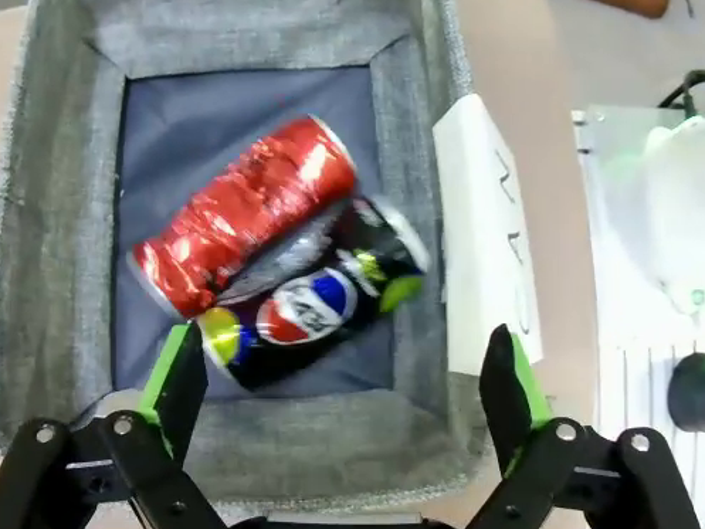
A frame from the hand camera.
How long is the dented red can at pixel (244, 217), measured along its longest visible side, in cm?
I'd guess 12.2 centimeters.

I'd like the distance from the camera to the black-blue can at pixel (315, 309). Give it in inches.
It's about 9.9 inches away.

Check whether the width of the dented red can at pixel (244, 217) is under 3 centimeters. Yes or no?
no

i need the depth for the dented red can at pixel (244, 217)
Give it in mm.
The camera is 255 millimeters from the dented red can at pixel (244, 217).

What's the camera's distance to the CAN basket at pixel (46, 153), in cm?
Its depth is about 26.7 centimeters.

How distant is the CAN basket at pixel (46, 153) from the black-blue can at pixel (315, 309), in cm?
About 17.5 centimeters, straight-line.

